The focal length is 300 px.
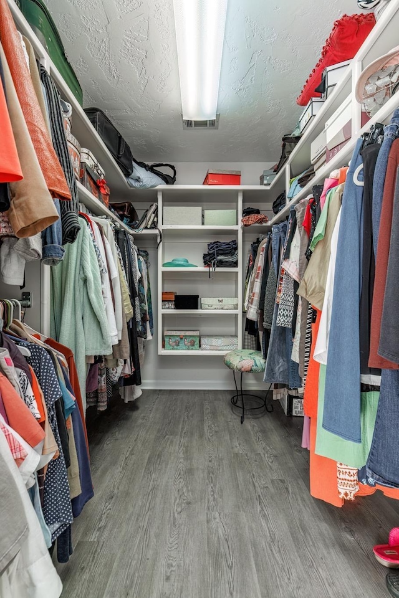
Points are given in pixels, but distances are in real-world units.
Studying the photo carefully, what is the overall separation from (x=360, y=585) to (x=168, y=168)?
3530 millimetres

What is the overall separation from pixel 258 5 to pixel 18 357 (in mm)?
1943

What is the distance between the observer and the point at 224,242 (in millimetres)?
3102

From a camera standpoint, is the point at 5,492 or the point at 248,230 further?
the point at 248,230

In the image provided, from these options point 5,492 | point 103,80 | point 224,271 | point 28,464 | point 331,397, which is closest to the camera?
point 5,492

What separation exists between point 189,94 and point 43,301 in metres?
1.69

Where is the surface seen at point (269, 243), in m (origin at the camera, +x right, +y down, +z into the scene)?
(0.54, -0.43, 2.30)

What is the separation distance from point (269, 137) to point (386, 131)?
2.17 meters

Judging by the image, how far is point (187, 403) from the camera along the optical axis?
9.50 feet

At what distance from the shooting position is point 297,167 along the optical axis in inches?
89.9

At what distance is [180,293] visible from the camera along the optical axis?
3359mm

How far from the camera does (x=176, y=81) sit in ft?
6.68

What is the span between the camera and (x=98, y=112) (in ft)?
6.64

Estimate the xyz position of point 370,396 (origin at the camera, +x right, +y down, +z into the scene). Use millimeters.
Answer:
(539, 308, 940)

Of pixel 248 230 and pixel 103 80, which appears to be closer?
pixel 103 80

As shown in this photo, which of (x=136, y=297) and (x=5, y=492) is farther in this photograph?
(x=136, y=297)

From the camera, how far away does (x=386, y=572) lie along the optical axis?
3.59 ft

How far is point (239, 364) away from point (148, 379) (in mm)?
1366

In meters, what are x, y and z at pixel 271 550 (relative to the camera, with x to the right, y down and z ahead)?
(0.29, 1.02, 1.21)

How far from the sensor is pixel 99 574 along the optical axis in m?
1.09

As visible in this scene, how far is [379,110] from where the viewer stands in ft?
3.47

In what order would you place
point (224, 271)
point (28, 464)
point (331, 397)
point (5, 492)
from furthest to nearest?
point (224, 271), point (331, 397), point (28, 464), point (5, 492)

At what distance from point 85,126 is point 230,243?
5.53 feet
